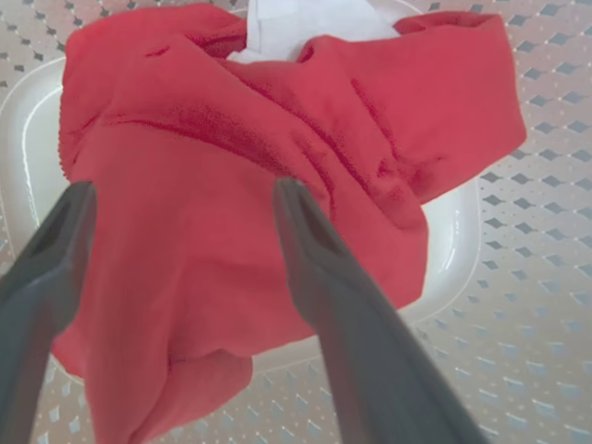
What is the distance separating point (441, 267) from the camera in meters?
0.299

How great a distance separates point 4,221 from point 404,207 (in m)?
0.171

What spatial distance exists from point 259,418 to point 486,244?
0.535ft

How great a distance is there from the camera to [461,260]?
302 millimetres

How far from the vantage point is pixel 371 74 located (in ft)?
0.599

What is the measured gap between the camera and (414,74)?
19.0cm

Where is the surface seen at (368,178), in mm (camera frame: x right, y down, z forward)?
(26, -17, 183)

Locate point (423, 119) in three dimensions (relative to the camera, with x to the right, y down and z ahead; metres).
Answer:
(0.051, -0.042, 0.197)

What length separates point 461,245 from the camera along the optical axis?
0.986ft

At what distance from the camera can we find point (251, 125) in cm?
15.0

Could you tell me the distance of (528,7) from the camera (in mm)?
223

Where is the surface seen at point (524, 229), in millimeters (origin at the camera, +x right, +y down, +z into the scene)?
(120, 3, 278)

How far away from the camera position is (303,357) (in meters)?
0.274

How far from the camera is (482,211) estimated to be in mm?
297
